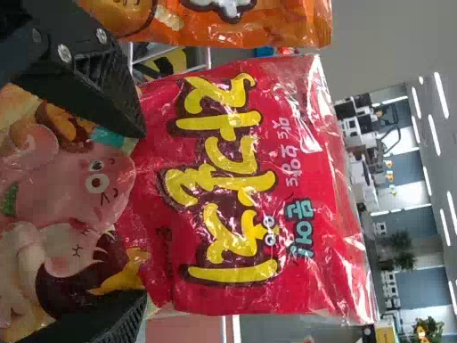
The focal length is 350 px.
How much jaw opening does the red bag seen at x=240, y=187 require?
112 mm

